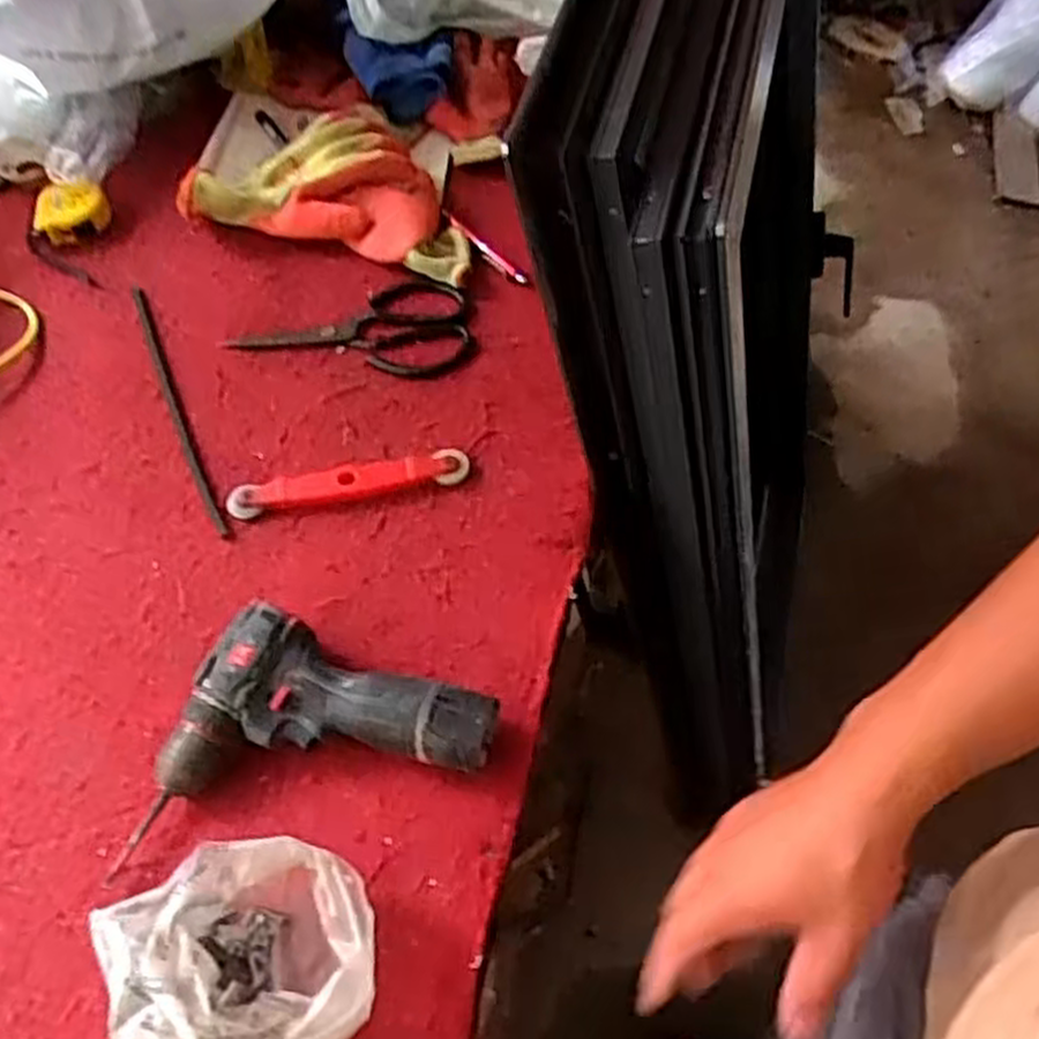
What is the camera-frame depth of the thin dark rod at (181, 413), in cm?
82.1
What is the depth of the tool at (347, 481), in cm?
76.1
